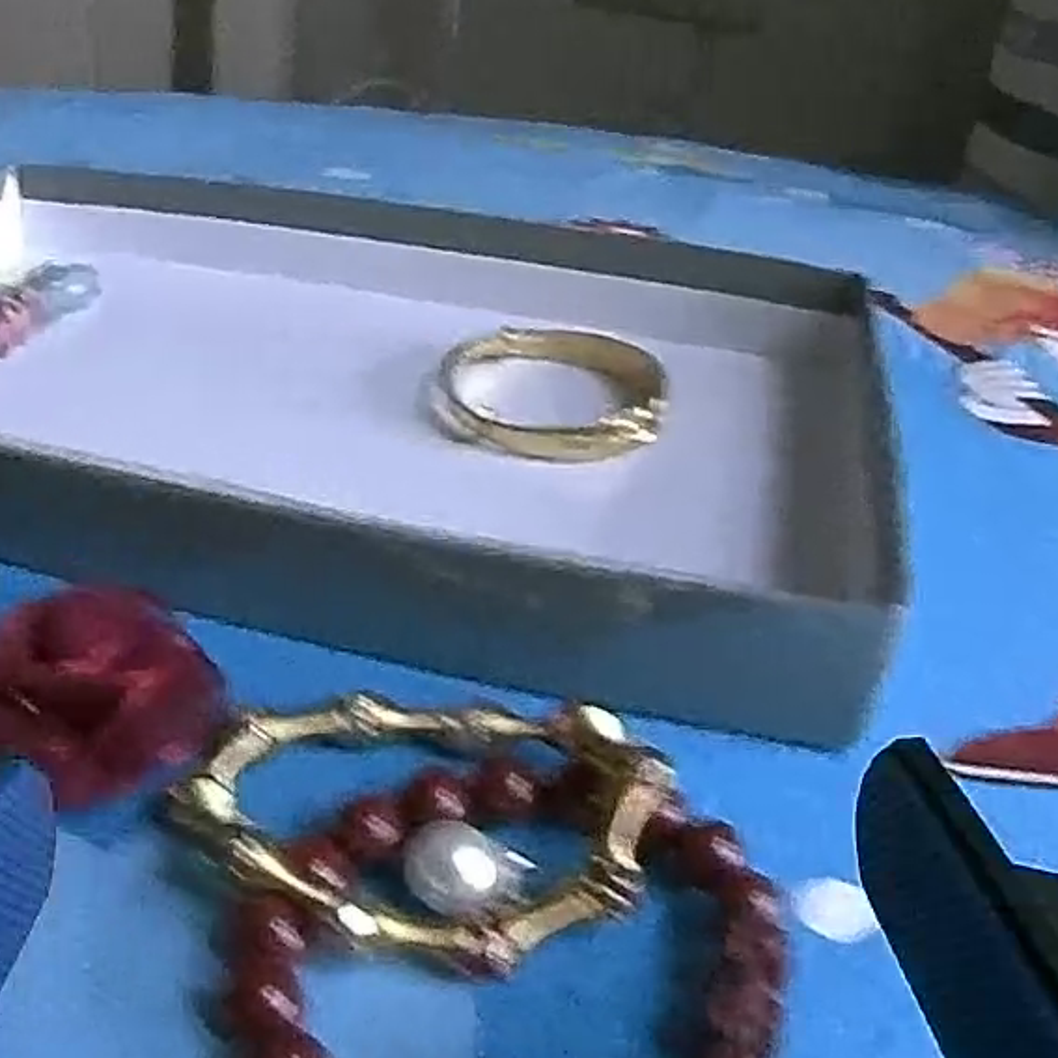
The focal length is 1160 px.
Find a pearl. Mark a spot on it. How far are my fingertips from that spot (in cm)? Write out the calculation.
Where the fingertips would meet: at (467, 779), depth ~ 12.9 cm
Pearl: at (463, 866), depth ~ 16.1 cm
Ahead = object depth - fingertip depth = 16.1 - 12.9 = 3.2 cm
Right of the fingertips ~ 0.0 cm
Down from the fingertips ~ 2.2 cm
Total distance = sqrt(ahead**2 + right**2 + down**2) = sqrt(3.2**2 + 0.0**2 + 2.2**2) = 3.9 cm
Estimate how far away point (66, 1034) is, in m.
0.140
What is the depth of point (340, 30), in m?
1.042
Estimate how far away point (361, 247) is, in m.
0.361
